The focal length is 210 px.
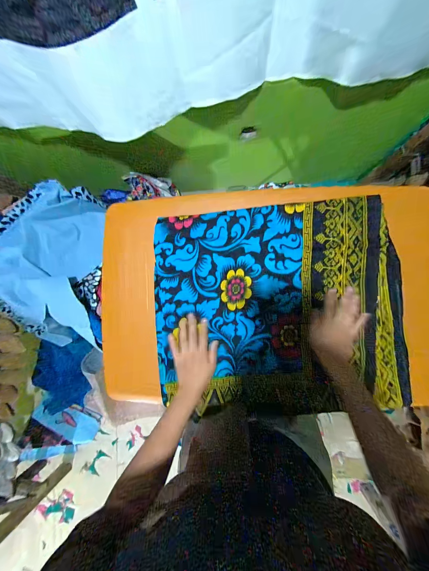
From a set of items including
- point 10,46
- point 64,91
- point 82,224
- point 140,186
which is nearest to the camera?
point 10,46

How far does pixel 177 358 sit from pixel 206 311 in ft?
0.378

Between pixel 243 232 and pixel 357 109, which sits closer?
pixel 243 232

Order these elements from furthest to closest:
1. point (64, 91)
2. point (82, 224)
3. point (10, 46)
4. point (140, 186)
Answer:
point (140, 186)
point (82, 224)
point (64, 91)
point (10, 46)

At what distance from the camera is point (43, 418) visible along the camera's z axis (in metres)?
1.224

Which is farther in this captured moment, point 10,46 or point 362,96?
point 362,96

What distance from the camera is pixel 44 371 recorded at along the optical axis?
122.8cm

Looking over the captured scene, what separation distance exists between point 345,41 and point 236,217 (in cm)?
43.0

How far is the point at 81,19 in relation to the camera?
34.9 centimetres

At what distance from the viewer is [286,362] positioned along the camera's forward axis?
0.460 m

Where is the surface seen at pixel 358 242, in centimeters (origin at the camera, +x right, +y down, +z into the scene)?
(29.6, -8.7, 43.8)

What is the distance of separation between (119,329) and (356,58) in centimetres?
90.7

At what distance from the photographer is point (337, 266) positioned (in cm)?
45.3

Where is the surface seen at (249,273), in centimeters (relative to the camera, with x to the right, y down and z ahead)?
(7.8, -2.6, 47.5)

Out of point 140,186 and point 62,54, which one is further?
point 140,186

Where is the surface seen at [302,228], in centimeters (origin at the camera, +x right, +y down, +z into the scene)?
(19.2, -12.5, 46.6)

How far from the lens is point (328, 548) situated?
0.341 metres

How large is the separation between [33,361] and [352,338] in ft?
4.914

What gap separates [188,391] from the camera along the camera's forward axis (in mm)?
425

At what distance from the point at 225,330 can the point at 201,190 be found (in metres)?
0.866

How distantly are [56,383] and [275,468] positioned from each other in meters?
1.347

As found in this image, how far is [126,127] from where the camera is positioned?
1.943 feet

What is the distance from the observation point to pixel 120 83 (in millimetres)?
510
